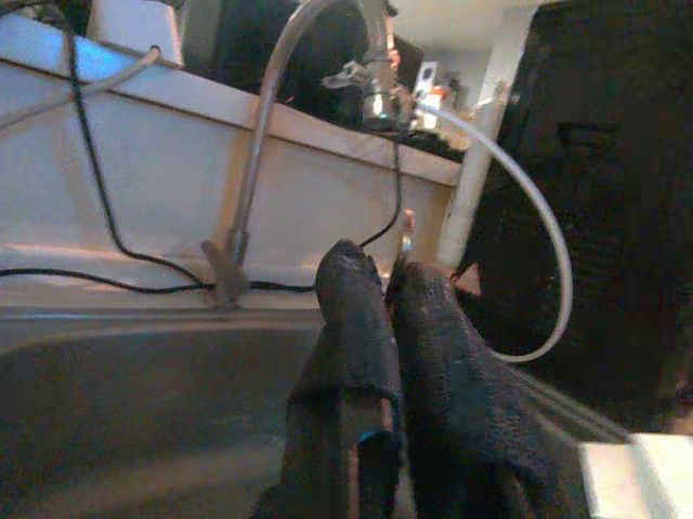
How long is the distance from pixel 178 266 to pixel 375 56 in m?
0.297

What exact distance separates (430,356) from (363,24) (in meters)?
0.357

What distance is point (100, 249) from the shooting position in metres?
0.446

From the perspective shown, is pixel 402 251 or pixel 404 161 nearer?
pixel 402 251

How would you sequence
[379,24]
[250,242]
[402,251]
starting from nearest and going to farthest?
[402,251]
[379,24]
[250,242]

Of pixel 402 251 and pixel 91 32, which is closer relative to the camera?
pixel 402 251

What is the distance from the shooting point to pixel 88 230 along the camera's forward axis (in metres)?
0.432

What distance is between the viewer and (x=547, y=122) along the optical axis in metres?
0.541

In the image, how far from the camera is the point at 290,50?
1.378 feet

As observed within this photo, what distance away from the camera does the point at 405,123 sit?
1.110 ft

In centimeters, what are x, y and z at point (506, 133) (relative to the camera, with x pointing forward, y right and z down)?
(58.2, 20.7, -17.3)

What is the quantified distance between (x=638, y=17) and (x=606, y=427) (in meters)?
0.445

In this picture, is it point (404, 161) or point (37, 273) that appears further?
point (404, 161)

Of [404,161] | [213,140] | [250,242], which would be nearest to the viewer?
[213,140]

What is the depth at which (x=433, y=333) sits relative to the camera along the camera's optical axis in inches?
2.78

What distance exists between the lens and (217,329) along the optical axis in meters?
0.449

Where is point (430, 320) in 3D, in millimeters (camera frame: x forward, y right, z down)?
(74, 13, 10)

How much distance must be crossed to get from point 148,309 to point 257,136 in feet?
0.675

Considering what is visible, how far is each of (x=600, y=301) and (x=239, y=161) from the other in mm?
429

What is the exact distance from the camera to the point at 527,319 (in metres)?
0.527

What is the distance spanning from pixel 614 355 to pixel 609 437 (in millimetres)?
85

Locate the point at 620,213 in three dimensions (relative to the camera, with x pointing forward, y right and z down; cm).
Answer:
(46.8, 29.1, -5.4)

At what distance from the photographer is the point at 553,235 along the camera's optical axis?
0.416m
